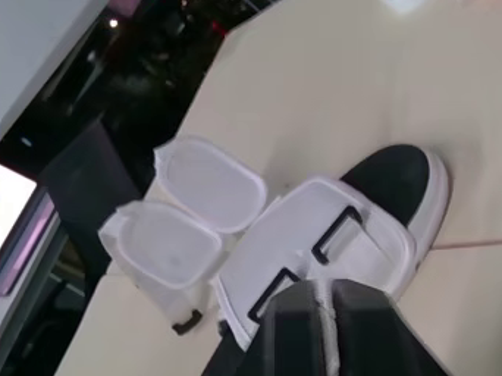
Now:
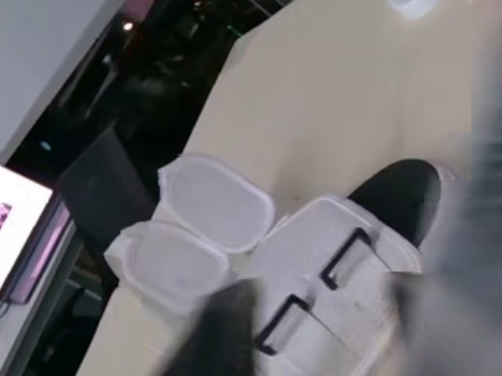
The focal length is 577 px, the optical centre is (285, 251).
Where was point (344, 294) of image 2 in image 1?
[334, 268]
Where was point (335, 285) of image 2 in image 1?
[326, 260]
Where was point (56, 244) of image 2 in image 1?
[40, 236]
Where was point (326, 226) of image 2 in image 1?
[318, 205]
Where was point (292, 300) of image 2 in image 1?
[285, 273]
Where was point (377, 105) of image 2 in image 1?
[367, 95]
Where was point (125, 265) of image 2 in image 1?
[120, 243]
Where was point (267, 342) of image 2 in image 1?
[260, 314]
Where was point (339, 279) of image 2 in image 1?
[330, 254]
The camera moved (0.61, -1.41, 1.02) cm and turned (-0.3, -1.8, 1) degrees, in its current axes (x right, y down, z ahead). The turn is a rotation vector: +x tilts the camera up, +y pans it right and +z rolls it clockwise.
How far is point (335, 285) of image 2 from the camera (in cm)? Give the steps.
In image 1: (326, 260)
Lens distortion: small
Corrected for the turn = (326, 260) rotated by (0.3, 1.8, -1) degrees = (344, 256)
Parallax in y = 256 - 285 = -29 px
Pixels from centre = 256 - 251 = 5 px
Depth = (focal length * move down - pixels from centre * move ahead) / parallax = (577 * (-1.41) - 5 * 1.02) / (-29) = (-813.57 - 5.1) / (-29) = -818.67 / (-29) = 28.2 cm
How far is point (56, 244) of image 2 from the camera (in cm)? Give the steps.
In image 1: (40, 236)
Lens distortion: small
Corrected for the turn = (40, 236) rotated by (0.3, 1.8, -1) degrees = (61, 237)
Parallax in y = 237 - 244 = -7 px, too small to triangulate
Depth by eye: about 132.7 cm
